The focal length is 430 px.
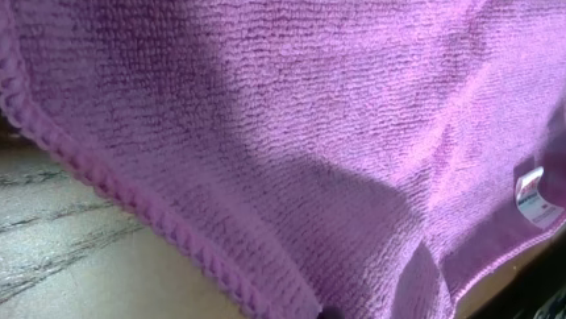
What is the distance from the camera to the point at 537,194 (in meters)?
0.245

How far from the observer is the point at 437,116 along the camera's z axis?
0.548 ft

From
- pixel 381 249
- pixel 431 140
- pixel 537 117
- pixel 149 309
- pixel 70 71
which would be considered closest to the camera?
pixel 70 71

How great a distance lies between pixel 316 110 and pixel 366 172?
3.6 centimetres

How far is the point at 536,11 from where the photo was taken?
184 millimetres

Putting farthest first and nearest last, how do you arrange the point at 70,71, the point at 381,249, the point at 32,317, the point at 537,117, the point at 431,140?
the point at 537,117 → the point at 431,140 → the point at 381,249 → the point at 32,317 → the point at 70,71

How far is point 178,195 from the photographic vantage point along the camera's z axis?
99 millimetres

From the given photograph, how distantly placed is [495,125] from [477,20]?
0.062 m

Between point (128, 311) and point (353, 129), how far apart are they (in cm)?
8.9

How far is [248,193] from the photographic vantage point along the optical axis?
12.1 centimetres

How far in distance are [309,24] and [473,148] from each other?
120 millimetres

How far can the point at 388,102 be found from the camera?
0.148 meters

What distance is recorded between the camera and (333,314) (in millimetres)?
85

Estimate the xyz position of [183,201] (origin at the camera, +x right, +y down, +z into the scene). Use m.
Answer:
(-0.023, 0.010, 0.099)

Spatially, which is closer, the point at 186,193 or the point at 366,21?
the point at 186,193

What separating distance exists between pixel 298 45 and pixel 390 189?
0.074 metres

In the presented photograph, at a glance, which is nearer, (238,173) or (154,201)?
(154,201)

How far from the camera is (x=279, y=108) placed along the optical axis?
4.78 inches

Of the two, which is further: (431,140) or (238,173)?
(431,140)

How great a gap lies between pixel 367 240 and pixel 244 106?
0.220 ft

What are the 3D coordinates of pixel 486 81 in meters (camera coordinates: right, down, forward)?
(0.087, -0.034, 0.180)

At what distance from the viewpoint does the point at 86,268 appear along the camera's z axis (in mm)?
111

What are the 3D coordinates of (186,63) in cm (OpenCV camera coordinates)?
(-2.2, -2.2, 10.0)
